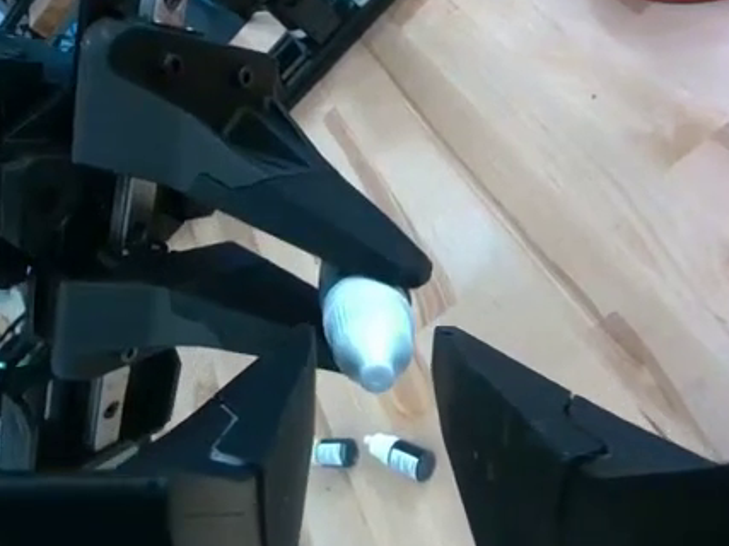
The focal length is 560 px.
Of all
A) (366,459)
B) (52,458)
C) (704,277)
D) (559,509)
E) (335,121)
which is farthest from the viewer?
(335,121)

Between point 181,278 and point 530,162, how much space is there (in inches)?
11.46

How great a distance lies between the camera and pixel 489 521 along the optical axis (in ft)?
0.277

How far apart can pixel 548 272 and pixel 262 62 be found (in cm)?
24.9

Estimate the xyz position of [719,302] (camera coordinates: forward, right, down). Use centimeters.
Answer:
(28.4, 17.5, 1.5)

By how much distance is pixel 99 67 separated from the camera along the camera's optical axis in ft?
0.342

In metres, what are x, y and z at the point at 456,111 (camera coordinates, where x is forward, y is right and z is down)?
(0.421, 0.069, -0.122)

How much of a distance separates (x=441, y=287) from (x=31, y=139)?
0.951 ft

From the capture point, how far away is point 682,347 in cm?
28.7

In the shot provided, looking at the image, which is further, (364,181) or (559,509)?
(364,181)

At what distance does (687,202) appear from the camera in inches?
12.09

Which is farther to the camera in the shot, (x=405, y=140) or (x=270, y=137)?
(x=405, y=140)

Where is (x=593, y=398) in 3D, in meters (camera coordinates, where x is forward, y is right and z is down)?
(0.304, 0.121, 0.067)

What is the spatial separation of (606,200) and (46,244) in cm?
30.1

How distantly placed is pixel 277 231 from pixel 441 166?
1.045ft

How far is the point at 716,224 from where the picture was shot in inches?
11.65

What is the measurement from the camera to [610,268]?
0.320m

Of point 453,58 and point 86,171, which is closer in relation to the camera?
point 86,171

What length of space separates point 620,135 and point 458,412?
302 mm

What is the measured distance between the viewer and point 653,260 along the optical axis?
12.13 inches

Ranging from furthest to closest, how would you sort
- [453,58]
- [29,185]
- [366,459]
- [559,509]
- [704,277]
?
[453,58], [366,459], [704,277], [29,185], [559,509]

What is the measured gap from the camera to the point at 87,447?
0.162 metres

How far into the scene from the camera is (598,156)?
0.345 metres
